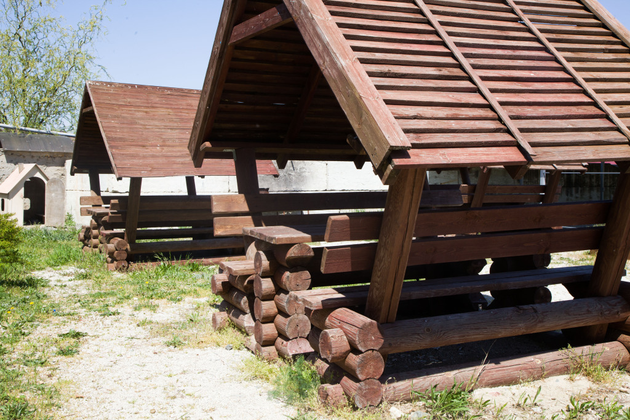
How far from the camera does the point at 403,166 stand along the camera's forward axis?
316 cm

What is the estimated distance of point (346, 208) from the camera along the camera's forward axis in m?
6.59

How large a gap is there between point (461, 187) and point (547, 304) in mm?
6605

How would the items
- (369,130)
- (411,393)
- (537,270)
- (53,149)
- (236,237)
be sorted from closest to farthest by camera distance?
(369,130)
(411,393)
(537,270)
(236,237)
(53,149)

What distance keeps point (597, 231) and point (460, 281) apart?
139cm

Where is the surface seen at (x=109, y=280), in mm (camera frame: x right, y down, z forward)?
(-3485, 1191, 8859)

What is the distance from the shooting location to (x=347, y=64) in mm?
3584

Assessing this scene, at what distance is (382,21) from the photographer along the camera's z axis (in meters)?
4.21

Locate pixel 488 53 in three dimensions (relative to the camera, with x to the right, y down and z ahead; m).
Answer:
(1.44, -1.31, 4.34)

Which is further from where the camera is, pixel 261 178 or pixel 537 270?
pixel 261 178

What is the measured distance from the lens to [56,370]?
4891 mm

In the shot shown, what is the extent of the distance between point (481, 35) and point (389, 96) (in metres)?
1.53

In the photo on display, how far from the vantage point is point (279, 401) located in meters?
4.21

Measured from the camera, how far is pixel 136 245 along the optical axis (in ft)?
32.2

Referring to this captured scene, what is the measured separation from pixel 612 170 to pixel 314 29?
21.3m

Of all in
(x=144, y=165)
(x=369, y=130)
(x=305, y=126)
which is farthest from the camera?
(x=144, y=165)

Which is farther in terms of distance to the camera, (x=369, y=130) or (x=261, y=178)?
(x=261, y=178)

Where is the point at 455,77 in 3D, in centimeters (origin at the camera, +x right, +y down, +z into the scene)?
(108, -102, 400)

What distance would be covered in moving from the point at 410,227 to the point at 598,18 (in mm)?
3442

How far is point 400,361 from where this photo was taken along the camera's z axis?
5258mm

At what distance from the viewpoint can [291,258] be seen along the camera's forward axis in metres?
4.71

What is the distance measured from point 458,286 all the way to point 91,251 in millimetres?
9062
